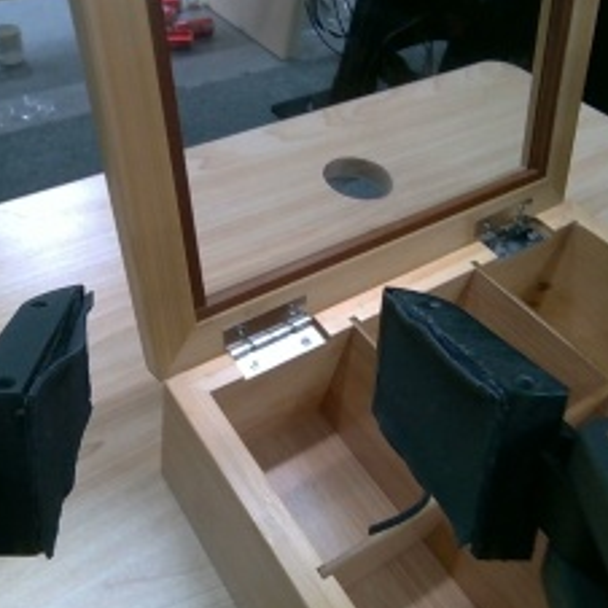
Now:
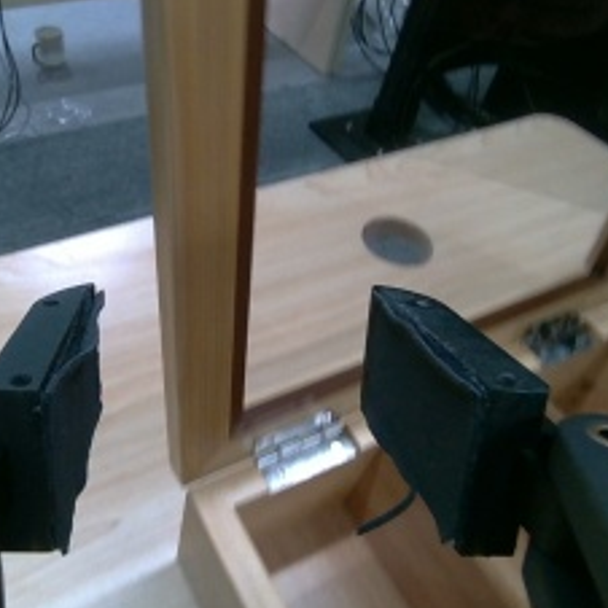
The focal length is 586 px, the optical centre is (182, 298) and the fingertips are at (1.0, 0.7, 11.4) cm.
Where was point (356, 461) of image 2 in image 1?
[327, 349]
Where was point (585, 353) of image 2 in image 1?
[538, 249]
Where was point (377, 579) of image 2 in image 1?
[356, 473]
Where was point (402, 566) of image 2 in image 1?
[378, 456]
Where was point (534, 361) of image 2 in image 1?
[490, 256]
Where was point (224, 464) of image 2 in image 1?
[198, 361]
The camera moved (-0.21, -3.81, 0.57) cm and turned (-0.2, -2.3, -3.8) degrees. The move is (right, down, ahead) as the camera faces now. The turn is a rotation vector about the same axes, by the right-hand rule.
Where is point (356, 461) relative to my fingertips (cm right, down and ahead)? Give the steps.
In image 1: (327, 349)
Lens distortion: small
Without the rotation = (327, 349) rotated by (0.2, 2.3, 3.8) degrees = (348, 358)
Parallax in y = 358 - 461 = -103 px
Pixels from centre = 358 - 298 = 60 px
Depth = (focal length * move down - pixels from centre * move ahead) / parallax = (586 * (-3.81) - 60 * 0.57) / (-103) = (-2232.66 - 34.2) / (-103) = -2266.86 / (-103) = 22.0 cm
Right of the camera = (x - centre x) * depth / focal length = (356 - 182) * 22.0 / 586 = 6.5 cm
Down from the camera = (y - centre y) * depth / focal length = (461 - 298) * 22.0 / 586 = 6.1 cm
From the fingertips = (right, down, depth) - fingertips = (6.5, 6.1, 22.0) - (1.0, 0.7, 11.4) = (5.5, 5.4, 10.6) cm
Between the fingers? no
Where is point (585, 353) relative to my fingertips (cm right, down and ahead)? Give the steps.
In image 1: (538, 249)
Lens distortion: small
Without the rotation = (538, 249) rotated by (0.2, 2.3, 3.8) degrees = (574, 271)
Parallax in y = 271 - 353 = -82 px
Pixels from centre = 271 - 298 = -27 px
Depth = (focal length * move down - pixels from centre * move ahead) / parallax = (586 * (-3.81) - (-27) * 0.57) / (-82) = (-2232.66 - (-15.39)) / (-82) = -2217.27 / (-82) = 27.0 cm
Right of the camera = (x - centre x) * depth / focal length = (585 - 182) * 27.0 / 586 = 18.6 cm
Down from the camera = (y - centre y) * depth / focal length = (353 - 298) * 27.0 / 586 = 2.5 cm
From the fingertips = (right, down, depth) - fingertips = (18.6, 2.5, 27.0) - (1.0, 0.7, 11.4) = (17.6, 1.8, 15.6) cm
Between the fingers? no
